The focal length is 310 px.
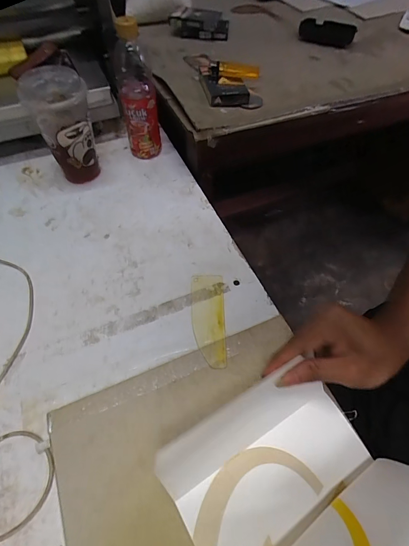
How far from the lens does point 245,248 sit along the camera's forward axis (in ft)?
4.55

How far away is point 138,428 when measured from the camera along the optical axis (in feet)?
1.03

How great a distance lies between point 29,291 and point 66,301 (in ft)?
0.19

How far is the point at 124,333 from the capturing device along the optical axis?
1.229 ft

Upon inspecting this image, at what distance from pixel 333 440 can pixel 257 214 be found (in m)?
1.25

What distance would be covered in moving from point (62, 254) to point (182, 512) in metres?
0.34

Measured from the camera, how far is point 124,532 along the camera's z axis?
0.876ft

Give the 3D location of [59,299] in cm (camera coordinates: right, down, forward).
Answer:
(-18.2, 3.3, 39.6)

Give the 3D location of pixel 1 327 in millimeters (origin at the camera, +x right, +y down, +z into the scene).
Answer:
(-246, 66, 382)

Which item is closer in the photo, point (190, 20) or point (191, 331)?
point (191, 331)

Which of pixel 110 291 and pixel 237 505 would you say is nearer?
pixel 237 505

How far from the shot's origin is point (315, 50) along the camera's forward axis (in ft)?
2.09

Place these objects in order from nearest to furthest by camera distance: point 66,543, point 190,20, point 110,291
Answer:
point 66,543 → point 110,291 → point 190,20

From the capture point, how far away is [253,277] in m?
0.42

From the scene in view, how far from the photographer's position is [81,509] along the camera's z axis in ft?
0.91

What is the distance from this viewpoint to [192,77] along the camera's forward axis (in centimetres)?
56.8

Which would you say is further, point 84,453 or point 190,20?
point 190,20

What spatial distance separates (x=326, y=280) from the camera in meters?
1.29

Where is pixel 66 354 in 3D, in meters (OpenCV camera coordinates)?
(-0.157, 0.093, 0.359)

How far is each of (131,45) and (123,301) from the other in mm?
365

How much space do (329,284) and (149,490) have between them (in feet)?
3.72

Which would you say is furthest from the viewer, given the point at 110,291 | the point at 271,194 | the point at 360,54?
the point at 271,194

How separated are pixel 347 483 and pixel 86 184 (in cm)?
53.2
